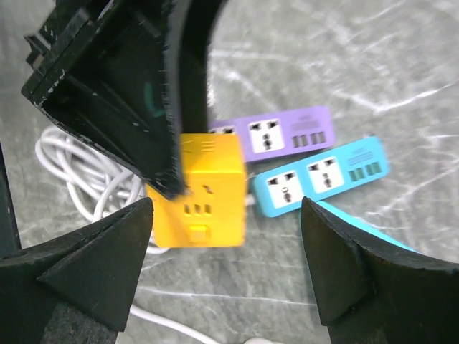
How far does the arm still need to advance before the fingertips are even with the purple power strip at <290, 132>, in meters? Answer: around 0.150 meters
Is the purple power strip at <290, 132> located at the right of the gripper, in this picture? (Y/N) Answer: Y
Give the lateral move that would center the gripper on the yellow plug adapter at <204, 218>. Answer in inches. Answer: left: 0.5 inches
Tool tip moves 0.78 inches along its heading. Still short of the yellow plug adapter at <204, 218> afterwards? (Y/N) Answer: N
